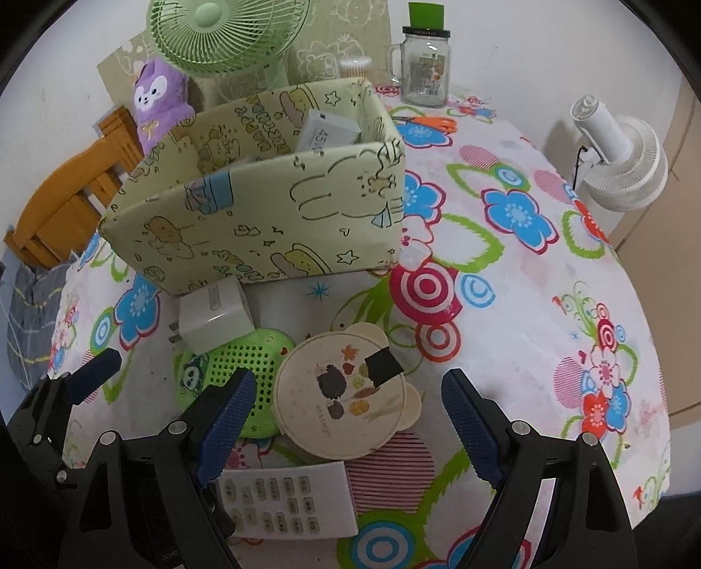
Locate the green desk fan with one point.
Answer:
[218,34]

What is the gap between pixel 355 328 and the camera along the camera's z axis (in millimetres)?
159

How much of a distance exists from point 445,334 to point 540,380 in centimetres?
7.5

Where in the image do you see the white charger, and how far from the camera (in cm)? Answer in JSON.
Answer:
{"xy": [326, 133], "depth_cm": 19.0}

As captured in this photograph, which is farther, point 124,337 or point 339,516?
point 124,337

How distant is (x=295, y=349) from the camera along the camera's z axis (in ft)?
0.496

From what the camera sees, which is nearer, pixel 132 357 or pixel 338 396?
pixel 338 396

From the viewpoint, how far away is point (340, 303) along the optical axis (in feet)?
0.593

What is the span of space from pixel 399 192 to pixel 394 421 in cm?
12.0

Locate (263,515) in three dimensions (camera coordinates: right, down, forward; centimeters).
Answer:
(-4.5, 11.4, 10.3)

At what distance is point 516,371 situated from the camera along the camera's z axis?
0.144 metres

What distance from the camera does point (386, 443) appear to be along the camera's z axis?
13.6 cm

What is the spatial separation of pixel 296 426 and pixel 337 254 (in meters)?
0.103

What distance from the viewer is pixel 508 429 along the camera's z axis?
0.220 feet

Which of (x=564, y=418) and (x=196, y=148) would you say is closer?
(x=564, y=418)

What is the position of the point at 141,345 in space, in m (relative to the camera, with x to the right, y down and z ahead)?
(-0.180, 0.039, 0.181)

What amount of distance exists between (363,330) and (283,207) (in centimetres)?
8.3

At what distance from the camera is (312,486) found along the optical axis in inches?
4.37

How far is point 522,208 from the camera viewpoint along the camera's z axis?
210 mm
